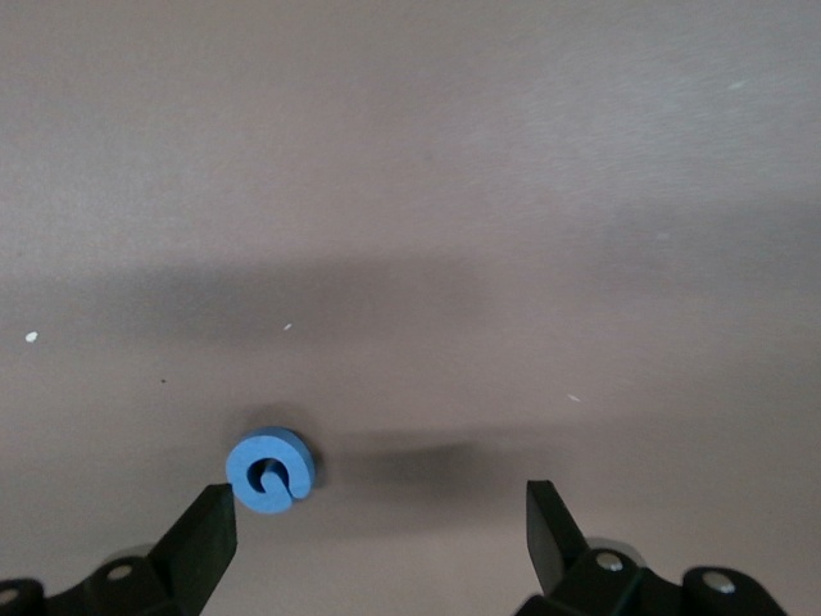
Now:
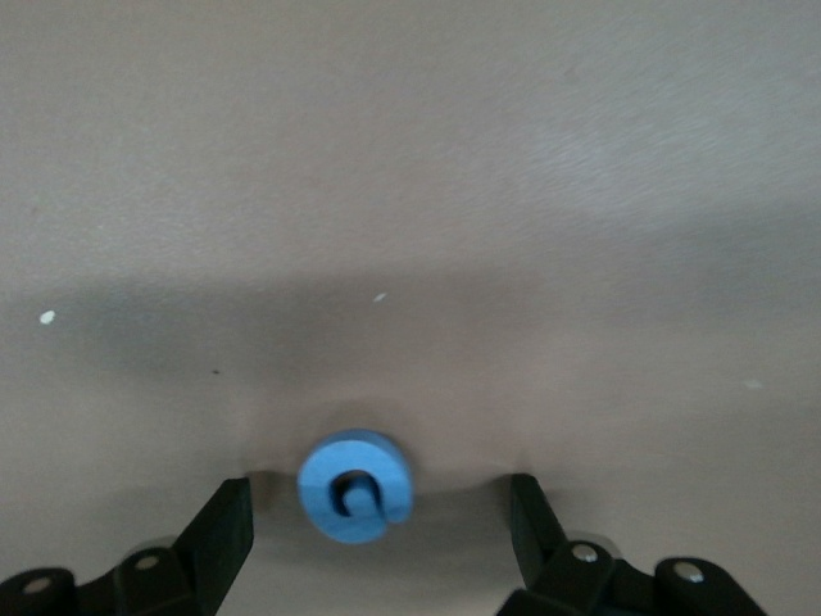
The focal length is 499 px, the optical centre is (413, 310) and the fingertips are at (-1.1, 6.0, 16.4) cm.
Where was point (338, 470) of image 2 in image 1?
[255, 458]
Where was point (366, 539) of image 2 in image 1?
[278, 510]
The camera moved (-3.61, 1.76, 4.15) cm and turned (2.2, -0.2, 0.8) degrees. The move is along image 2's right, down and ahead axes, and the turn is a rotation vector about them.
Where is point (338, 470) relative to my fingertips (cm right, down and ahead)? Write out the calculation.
Match in image 1: (255, 458)
Lens distortion: small
Corrected for the turn = (255, 458) rotated by (-2.2, 0.2, -0.8) degrees = (257, 481)
Shift in x = 257 - 338 = -81 px
Pixels from centre = 257 - 413 = -156 px
Depth = (focal length * move right - pixels from centre * move ahead) / shift = (499 * (-3.61) - (-156) * 4.15) / (-81) = (-1801.39 - (-647.4)) / (-81) = -1153.99 / (-81) = 14.2 cm
Right of the camera = (x - centre x) * depth / focal length = (338 - 413) * 14.2 / 499 = -2.1 cm
Down from the camera = (y - centre y) * depth / focal length = (470 - 310) * 14.2 / 499 = 4.6 cm
From the fingertips = (right, down, depth) - fingertips = (-2.1, 4.6, 14.2) - (-1.1, 6.0, 16.4) = (-1.0, -1.4, -2.2) cm
Would the fingertips close on that exact spot? maybe
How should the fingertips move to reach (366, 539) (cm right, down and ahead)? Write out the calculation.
Match in image 1: (278, 510)
Lens distortion: small
Corrected for the turn = (278, 510) rotated by (-2.2, 0.2, -0.8) degrees = (281, 534)
Shift in x = 281 - 366 = -85 px
Pixels from centre = 281 - 413 = -132 px
Depth = (focal length * move right - pixels from centre * move ahead) / shift = (499 * (-3.61) - (-132) * 4.15) / (-85) = (-1801.39 - (-547.8)) / (-85) = -1253.59 / (-85) = 14.7 cm
Right of the camera = (x - centre x) * depth / focal length = (366 - 413) * 14.7 / 499 = -1.4 cm
Down from the camera = (y - centre y) * depth / focal length = (539 - 310) * 14.7 / 499 = 6.7 cm
From the fingertips = (right, down, depth) - fingertips = (-1.4, 6.7, 14.7) - (-1.1, 6.0, 16.4) = (-0.3, 0.7, -1.7) cm
Would the fingertips close on that exact spot? yes
